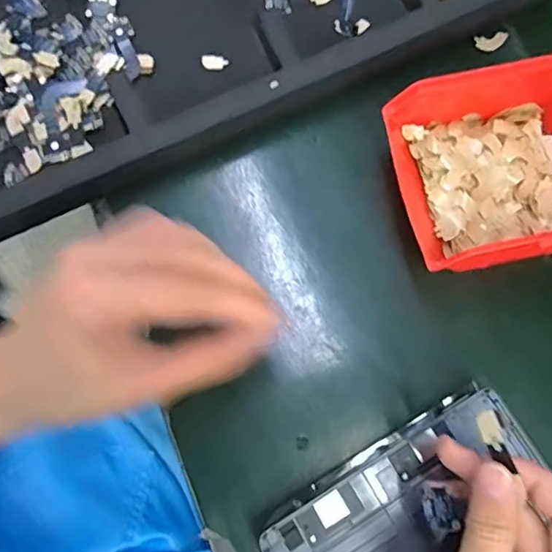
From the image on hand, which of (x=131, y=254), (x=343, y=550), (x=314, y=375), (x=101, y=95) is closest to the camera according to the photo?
(x=131, y=254)

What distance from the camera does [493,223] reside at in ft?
1.232

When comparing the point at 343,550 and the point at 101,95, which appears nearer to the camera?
the point at 343,550

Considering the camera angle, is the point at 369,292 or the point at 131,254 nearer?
the point at 131,254

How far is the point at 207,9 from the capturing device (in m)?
0.416

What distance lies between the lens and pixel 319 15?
0.415 metres

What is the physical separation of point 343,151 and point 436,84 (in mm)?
85

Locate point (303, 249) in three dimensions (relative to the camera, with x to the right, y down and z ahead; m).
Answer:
(0.020, -0.019, 0.384)

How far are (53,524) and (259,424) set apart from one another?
0.210m

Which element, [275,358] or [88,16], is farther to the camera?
[88,16]

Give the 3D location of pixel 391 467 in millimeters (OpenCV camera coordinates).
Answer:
(70, 115, 325)

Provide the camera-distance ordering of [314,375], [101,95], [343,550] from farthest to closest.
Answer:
[101,95], [314,375], [343,550]

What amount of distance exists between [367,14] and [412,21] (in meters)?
0.043

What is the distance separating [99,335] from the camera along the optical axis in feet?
0.758

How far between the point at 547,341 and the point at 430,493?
159 mm

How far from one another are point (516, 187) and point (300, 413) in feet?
0.711

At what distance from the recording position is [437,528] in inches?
10.97

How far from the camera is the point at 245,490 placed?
0.342 metres

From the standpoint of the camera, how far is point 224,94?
0.379 metres

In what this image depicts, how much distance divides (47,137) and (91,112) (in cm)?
3.5

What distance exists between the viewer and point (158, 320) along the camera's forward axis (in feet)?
0.773

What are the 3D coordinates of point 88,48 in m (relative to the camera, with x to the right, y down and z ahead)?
(-0.139, -0.169, 0.405)

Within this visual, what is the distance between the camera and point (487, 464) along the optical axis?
25.3cm
